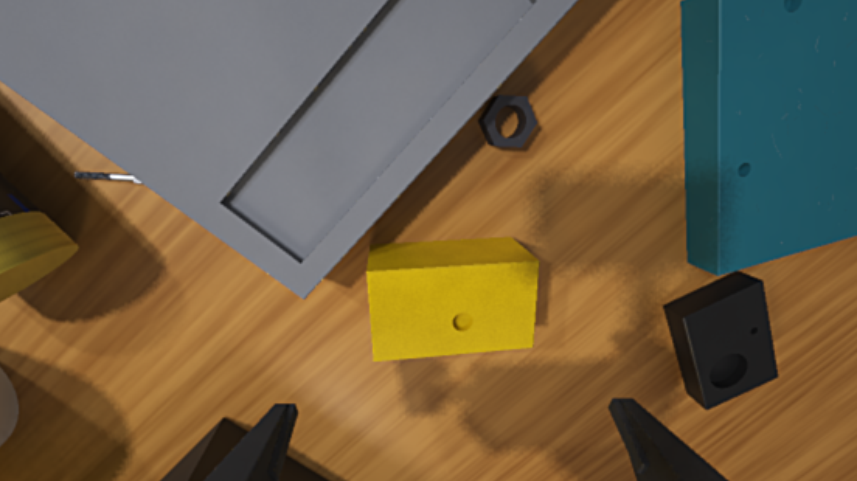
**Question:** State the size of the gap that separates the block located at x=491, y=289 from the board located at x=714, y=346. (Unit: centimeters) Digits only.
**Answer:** 8.4

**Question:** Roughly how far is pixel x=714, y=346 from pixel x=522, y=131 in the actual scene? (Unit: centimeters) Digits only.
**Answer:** 15.0

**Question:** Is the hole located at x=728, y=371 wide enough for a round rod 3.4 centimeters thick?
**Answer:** no

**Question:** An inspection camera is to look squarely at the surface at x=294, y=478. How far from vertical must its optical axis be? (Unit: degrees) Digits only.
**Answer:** 90

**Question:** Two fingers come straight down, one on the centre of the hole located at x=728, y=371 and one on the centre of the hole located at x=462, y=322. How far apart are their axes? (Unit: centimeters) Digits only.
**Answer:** 15.5

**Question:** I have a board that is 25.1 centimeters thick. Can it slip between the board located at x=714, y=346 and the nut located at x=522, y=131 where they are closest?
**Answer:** no

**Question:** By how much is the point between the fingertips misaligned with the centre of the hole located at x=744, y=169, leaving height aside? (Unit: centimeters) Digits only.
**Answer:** 14.7

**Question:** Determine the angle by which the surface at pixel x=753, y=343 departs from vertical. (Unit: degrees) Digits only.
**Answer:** 90

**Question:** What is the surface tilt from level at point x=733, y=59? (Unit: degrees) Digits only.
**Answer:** 0

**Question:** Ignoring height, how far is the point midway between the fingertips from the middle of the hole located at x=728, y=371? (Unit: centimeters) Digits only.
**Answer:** 16.1

